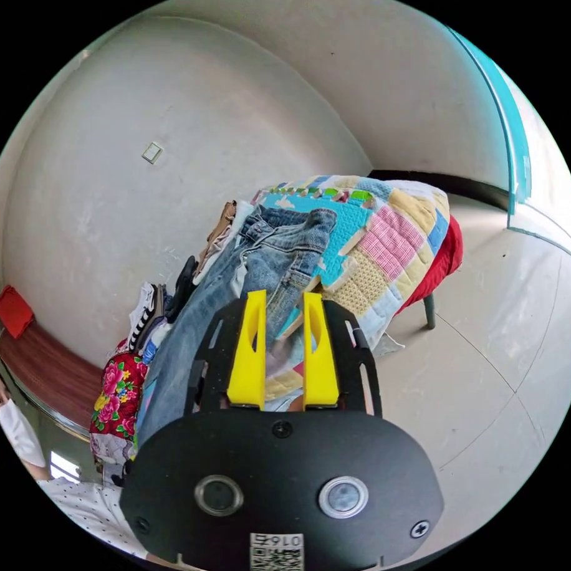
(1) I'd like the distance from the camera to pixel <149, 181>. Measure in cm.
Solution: 77.7 cm
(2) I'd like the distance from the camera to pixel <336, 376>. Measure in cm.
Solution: 6.5 cm
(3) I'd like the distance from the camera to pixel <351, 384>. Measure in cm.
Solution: 6.1 cm
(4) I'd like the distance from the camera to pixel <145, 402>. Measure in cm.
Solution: 58.8 cm
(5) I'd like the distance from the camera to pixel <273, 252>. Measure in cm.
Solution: 27.7 cm
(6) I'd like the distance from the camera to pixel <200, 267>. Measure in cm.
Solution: 82.7 cm
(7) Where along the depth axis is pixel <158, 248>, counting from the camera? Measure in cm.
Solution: 97.2 cm
